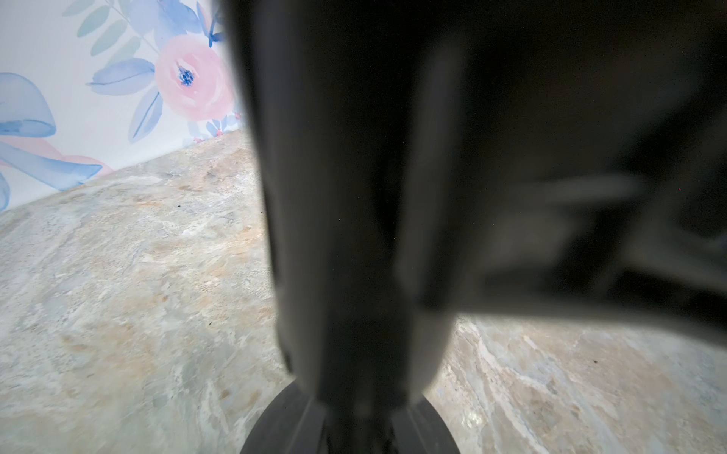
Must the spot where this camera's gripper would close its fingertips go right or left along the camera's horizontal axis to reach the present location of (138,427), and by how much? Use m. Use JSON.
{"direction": "left", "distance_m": 0.121}

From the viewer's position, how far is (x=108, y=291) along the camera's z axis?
0.20 metres

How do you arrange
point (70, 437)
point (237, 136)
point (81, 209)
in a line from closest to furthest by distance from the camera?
point (70, 437), point (81, 209), point (237, 136)

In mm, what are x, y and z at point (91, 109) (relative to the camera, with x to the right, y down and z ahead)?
(-353, -151, 335)

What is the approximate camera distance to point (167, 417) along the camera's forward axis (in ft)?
0.47

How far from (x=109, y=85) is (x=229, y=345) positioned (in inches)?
15.67

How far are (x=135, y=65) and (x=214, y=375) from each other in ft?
1.43

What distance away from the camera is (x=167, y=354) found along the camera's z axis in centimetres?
16.9

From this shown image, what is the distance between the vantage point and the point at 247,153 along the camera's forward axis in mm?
412

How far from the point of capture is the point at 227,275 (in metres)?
0.22

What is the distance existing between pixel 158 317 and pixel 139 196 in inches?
7.51

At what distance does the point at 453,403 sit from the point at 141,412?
183 mm

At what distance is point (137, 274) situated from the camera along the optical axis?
0.713 feet

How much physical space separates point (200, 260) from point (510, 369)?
0.873 feet

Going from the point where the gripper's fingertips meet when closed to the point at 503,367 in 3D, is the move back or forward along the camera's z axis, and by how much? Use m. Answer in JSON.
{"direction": "forward", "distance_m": 0.081}

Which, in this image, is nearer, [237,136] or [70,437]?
[70,437]

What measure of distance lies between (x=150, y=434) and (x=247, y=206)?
213mm

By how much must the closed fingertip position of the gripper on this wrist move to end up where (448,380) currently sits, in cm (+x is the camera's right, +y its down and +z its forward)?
(5.9, 4.2, 7.3)

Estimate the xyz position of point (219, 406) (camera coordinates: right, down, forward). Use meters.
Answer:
(-0.082, 0.096, 0.148)

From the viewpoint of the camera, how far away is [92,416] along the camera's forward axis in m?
0.14

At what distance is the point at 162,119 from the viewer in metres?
0.41

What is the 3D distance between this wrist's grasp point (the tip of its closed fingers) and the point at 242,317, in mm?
132

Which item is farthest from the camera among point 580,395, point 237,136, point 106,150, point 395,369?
point 237,136

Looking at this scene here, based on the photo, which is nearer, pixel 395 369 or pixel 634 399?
pixel 395 369

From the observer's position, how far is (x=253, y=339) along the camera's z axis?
0.18 meters

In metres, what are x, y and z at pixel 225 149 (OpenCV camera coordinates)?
(-0.220, -0.126, 0.420)
